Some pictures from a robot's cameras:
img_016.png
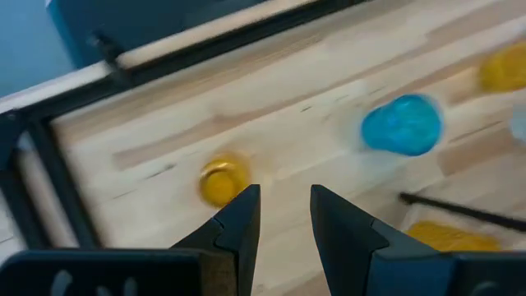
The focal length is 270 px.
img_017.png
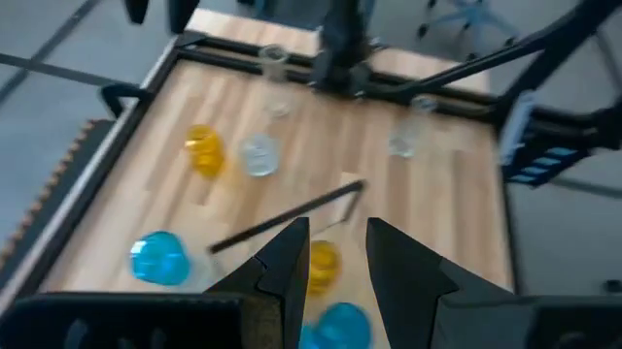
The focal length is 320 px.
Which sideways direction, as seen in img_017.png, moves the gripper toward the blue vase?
left
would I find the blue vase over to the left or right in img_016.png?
right
